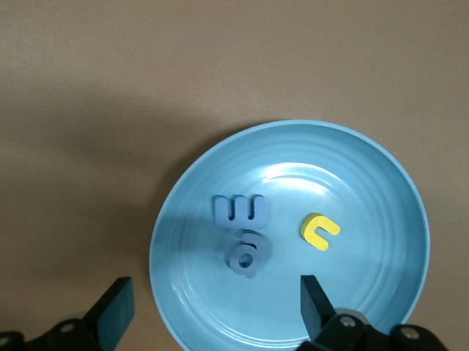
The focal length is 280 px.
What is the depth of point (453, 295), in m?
0.238
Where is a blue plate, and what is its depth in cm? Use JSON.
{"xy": [381, 183], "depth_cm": 20.5}
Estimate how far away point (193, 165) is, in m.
0.177
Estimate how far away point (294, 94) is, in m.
0.203
